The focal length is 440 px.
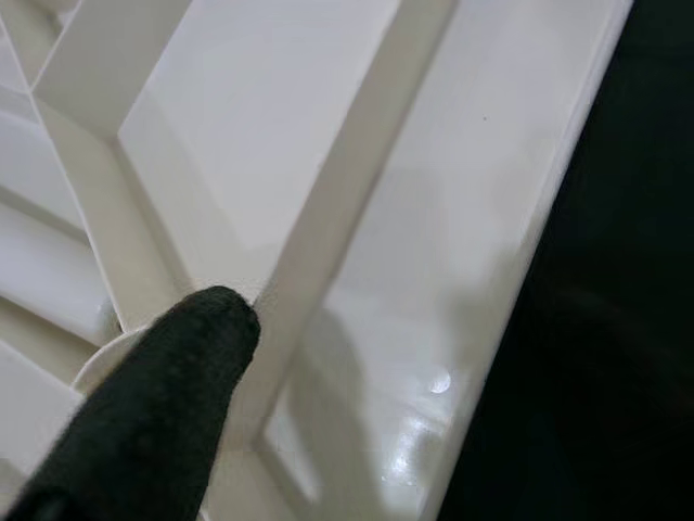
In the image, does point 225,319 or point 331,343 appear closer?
point 225,319

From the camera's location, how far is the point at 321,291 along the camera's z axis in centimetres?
15.6

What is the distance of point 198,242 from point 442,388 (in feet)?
0.374

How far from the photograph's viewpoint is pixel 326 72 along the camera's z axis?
0.602ft

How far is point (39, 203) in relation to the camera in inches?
8.86

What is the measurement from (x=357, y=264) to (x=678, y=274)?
92mm

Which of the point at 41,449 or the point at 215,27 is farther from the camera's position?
the point at 215,27

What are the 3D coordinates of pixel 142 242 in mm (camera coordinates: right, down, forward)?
(-87, -7, 185)

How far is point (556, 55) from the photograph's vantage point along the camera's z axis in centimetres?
15.5

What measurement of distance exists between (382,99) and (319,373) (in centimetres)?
9.9

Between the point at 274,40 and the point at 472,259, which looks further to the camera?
the point at 274,40

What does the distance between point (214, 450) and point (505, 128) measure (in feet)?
0.457

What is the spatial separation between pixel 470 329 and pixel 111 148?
0.207 m

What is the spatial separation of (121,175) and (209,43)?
0.079 m

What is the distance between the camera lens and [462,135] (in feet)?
0.523

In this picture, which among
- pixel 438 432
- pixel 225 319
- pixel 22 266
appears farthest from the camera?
pixel 22 266

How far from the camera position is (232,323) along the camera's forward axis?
91 mm

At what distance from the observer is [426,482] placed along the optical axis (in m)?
0.125

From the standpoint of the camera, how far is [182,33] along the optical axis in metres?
0.233

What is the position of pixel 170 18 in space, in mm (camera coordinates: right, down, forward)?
(-95, -127, 233)

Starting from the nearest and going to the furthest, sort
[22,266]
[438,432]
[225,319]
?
[225,319]
[438,432]
[22,266]

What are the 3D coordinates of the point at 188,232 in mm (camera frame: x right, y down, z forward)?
(-69, -11, 188)

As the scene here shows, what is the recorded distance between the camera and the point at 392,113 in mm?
163
